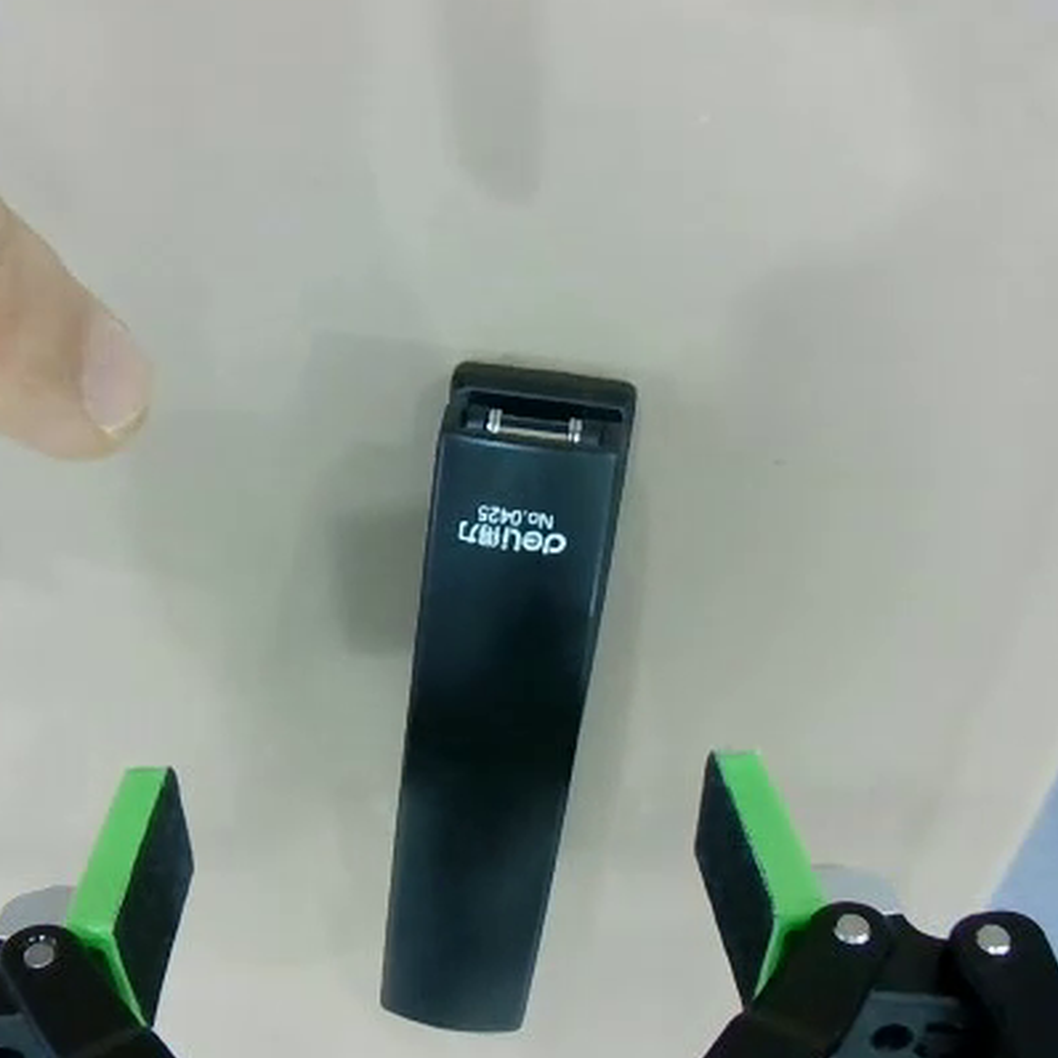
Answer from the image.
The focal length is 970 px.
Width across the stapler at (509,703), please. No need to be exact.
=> about 3 cm
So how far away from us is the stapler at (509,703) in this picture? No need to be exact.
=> about 15 cm
